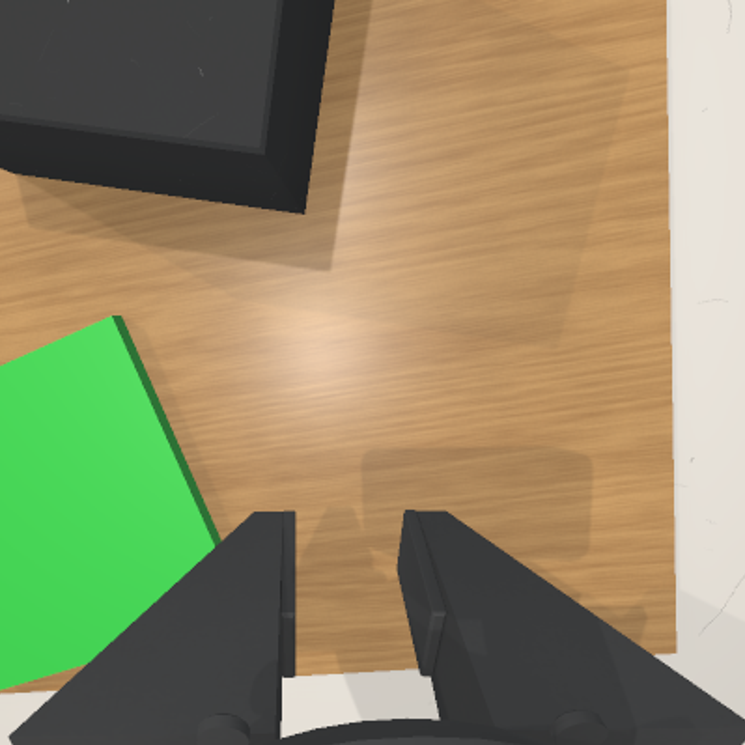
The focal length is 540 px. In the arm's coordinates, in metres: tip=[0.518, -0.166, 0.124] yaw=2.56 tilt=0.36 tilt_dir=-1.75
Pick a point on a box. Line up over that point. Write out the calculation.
Box: at (98, 88)
Where the gripper would land: (357, 462)
Error right in the image ≈ -0.046 m
Error up in the image ≈ 0.080 m
Image right, in the arm's axes = (cos(yaw), sin(yaw)) = (cos(2.56), sin(2.56)) = (-0.836, 0.549)
Image up, in the arm's axes = (-sin(yaw), cos(yaw)) = (-0.549, -0.836)
Move = error right * image right + error up * image up = -0.046 * (-0.836, 0.549) + 0.080 * (-0.549, -0.836) = (-0.005, -0.092) m
New position = tip + move = (0.518, -0.166) + (-0.005, -0.092) = (0.513, -0.258) m
Length of the move = sqrt((-0.005)^2 + (-0.092)^2) = 0.092 m
Already lined up (within 0.02 m)? 0.092 >= 0.02, so no
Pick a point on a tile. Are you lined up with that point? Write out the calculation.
Tile: at (43, 501)
Where the gripper would land: (357, 462)
Error right in the image ≈ -0.099 m
Error up in the image ≈ -0.015 m
Image right, in the arm's axes = (cos(yaw), sin(yaw)) = (cos(2.56), sin(2.56)) = (-0.836, 0.549)
Image up, in the arm's axes = (-sin(yaw), cos(yaw)) = (-0.549, -0.836)
Move = error right * image right + error up * image up = -0.099 * (-0.836, 0.549) + (-0.015) * (-0.549, -0.836) = (0.091, -0.042) m
New position = tip + move = (0.518, -0.166) + (0.091, -0.042) = (0.609, -0.208) m
Length of the move = sqrt(0.091^2 + (-0.042)^2) = 0.100 m
Lined up (within 0.02 m)? 0.100 >= 0.02, so no
